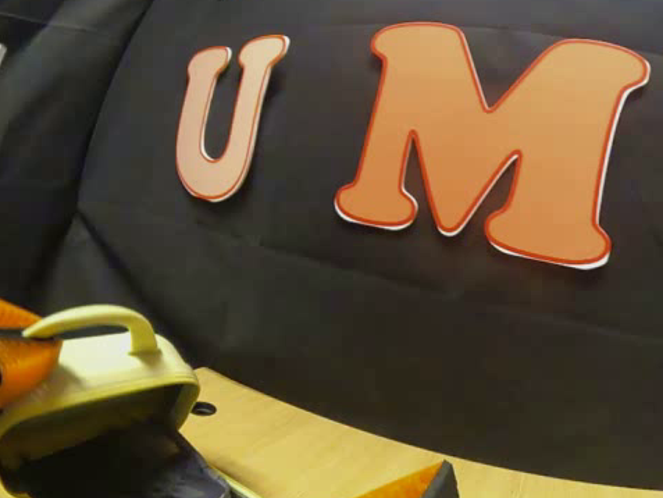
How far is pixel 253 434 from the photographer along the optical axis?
675mm

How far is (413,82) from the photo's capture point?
0.560 meters

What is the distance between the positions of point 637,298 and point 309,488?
524 mm

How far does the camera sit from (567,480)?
1.744 ft

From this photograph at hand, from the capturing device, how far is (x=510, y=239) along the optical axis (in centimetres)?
49.9

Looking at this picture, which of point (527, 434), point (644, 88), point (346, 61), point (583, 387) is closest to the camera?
point (644, 88)

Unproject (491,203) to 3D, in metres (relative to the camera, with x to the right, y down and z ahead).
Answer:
(0.189, -0.062, 0.508)

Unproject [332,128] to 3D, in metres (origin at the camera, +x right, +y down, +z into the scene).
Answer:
(-0.010, -0.190, 0.630)

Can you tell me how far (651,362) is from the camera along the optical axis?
1.401 ft

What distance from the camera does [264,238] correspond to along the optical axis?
708 mm

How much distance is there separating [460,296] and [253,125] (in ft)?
1.466

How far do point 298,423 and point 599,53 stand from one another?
0.772 metres

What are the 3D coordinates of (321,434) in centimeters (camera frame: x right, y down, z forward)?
(-4.3, 33.3, 69.1)

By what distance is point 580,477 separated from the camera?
517 millimetres

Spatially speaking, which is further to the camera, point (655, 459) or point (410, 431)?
point (410, 431)

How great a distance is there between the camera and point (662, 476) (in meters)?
0.444

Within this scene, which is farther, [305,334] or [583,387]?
[305,334]

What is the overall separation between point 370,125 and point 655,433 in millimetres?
623

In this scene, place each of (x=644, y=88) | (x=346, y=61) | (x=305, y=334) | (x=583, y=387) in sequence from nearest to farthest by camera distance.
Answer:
1. (x=644, y=88)
2. (x=583, y=387)
3. (x=346, y=61)
4. (x=305, y=334)

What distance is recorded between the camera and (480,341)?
1.792 feet

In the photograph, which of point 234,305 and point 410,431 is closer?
point 410,431

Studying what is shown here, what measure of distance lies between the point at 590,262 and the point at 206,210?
2.060 feet

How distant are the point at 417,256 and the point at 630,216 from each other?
10.77 inches
